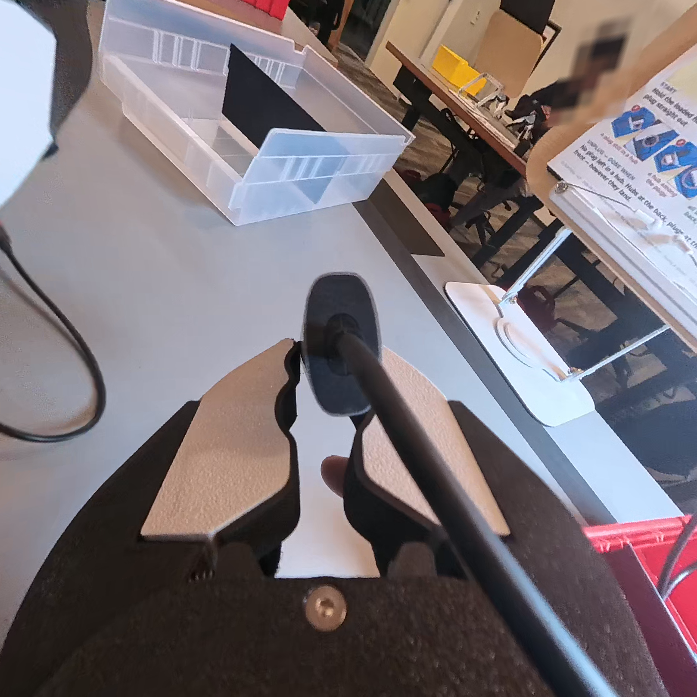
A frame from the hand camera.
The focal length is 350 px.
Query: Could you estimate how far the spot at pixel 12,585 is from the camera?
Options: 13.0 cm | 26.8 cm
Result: 13.0 cm
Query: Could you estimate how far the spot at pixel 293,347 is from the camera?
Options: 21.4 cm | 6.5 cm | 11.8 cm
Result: 11.8 cm
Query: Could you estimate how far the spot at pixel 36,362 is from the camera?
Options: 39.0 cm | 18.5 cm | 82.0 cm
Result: 18.5 cm
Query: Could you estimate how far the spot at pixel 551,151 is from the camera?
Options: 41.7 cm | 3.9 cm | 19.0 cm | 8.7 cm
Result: 41.7 cm
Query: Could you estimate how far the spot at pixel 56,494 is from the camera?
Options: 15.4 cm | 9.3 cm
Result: 15.4 cm
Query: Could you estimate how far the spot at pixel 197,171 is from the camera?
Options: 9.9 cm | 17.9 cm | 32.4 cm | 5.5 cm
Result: 32.4 cm
